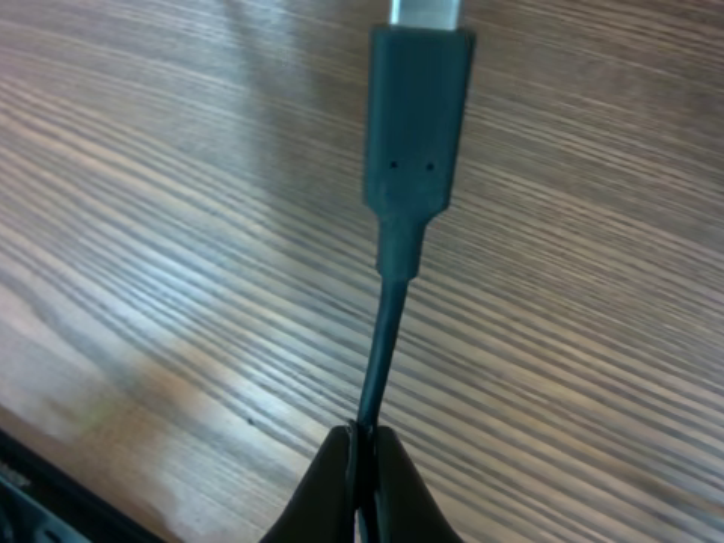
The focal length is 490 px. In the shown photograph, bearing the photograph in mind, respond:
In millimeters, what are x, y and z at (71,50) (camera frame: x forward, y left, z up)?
(251, 150, 114)

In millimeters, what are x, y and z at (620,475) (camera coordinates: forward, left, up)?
(194, -104, -82)

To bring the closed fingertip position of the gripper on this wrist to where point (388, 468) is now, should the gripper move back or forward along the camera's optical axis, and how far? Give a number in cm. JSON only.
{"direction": "back", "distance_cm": 2.2}

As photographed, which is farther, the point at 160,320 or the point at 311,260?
the point at 160,320

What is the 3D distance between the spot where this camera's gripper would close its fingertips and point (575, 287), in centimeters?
12.6

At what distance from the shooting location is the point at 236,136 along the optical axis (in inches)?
8.90

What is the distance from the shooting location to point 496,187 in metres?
0.189

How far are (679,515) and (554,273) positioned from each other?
10.7 centimetres

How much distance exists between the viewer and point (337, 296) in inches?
8.80

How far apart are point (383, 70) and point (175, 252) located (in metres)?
0.202

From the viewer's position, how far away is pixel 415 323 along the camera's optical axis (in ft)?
0.698

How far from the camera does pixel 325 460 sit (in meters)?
0.076

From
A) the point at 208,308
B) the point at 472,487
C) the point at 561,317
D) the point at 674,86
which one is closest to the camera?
the point at 674,86

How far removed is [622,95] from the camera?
6.63 inches

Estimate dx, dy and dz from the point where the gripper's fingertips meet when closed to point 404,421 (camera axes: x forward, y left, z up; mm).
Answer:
(129, -20, -34)

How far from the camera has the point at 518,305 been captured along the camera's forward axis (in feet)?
0.641

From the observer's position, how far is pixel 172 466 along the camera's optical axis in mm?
284

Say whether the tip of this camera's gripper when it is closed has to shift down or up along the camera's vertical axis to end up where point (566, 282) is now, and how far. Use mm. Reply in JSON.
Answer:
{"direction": "up", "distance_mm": 30}

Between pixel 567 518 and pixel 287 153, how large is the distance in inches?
7.82

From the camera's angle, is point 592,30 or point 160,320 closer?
point 592,30

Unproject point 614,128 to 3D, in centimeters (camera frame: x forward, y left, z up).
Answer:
(17.1, -8.9, 5.0)

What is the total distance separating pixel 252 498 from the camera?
0.875 feet

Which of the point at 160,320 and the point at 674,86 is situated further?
the point at 160,320

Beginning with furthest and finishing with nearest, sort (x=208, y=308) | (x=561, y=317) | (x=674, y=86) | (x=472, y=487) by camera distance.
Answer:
(x=208, y=308) > (x=472, y=487) > (x=561, y=317) > (x=674, y=86)

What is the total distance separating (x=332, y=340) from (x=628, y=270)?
0.415ft

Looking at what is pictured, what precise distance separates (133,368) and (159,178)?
0.111m
